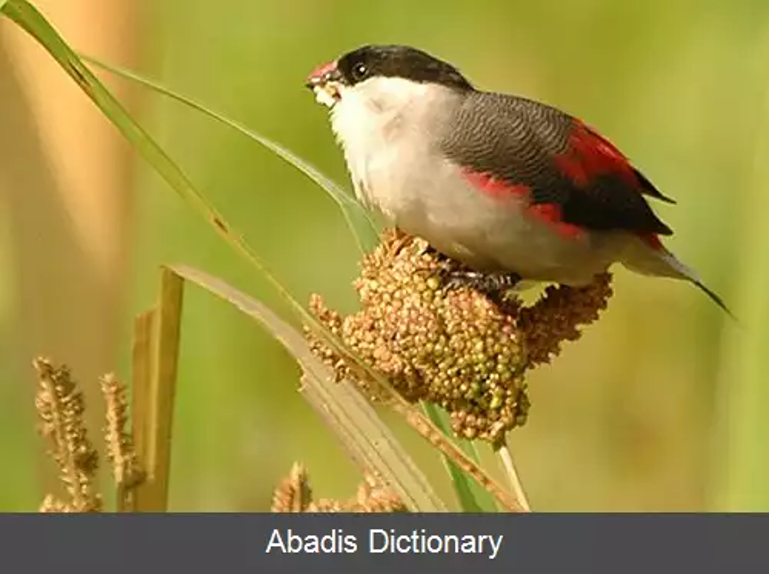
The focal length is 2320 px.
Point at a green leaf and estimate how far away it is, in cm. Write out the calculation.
Position in the image: (365, 243)
Edge pixels: (85, 56), (494, 508)
Apparent size = √((494 − 85)² + (508 − 56)²) = 610 px
Real size ≈ 13.1 cm
Distance = focal length × real size ÷ apparent size = 2320 × 13.1 ÷ 610 = 49.8 cm
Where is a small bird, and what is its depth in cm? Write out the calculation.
Position in the image: (491, 174)
Edge pixels: (306, 82), (728, 310)
Apparent size = √((728 − 306)² + (310 − 82)²) = 480 px
Real size ≈ 10.7 cm
Distance = focal length × real size ÷ apparent size = 2320 × 10.7 ÷ 480 = 51.7 cm
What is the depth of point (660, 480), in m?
0.682
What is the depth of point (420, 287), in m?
0.479
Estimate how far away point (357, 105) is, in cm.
51.9
